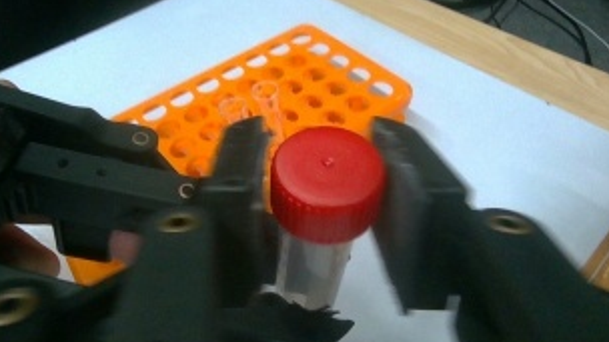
From where the picture was taken, the red cap @ 329,173 is about 3.2 inches away.
In reality, the red cap @ 329,173 is 0.8 inches wide.
